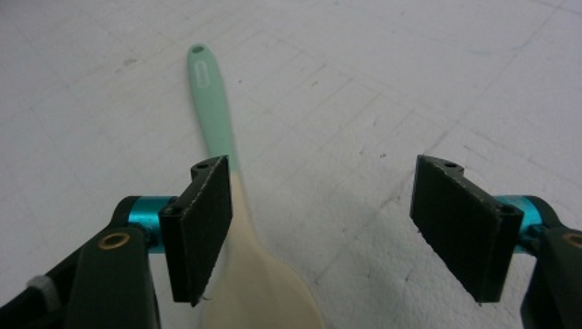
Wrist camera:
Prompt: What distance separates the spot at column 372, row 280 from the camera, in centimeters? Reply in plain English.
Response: From the viewpoint of this photo, the spot at column 372, row 280 is 11.1 cm away.

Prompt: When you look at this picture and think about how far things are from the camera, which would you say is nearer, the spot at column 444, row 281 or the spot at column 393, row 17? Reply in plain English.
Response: In the depth comparison of the spot at column 444, row 281 and the spot at column 393, row 17, the closer one is the spot at column 444, row 281.

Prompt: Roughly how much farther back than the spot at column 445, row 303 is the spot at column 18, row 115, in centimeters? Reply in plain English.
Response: The spot at column 18, row 115 is farther from the camera than the spot at column 445, row 303 by 7.7 cm.

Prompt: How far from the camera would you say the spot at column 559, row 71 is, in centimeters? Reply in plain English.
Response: Looking through the camera, the spot at column 559, row 71 is about 15.9 cm away.

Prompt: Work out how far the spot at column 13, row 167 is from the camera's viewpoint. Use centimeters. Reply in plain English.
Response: The spot at column 13, row 167 is at a depth of 15.9 cm.

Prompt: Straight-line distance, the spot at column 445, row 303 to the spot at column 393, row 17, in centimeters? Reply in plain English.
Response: The direct distance between the spot at column 445, row 303 and the spot at column 393, row 17 works out to 17.7 cm.

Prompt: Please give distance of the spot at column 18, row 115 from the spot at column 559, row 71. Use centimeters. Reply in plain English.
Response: The direct distance between the spot at column 18, row 115 and the spot at column 559, row 71 works out to 31.2 cm.

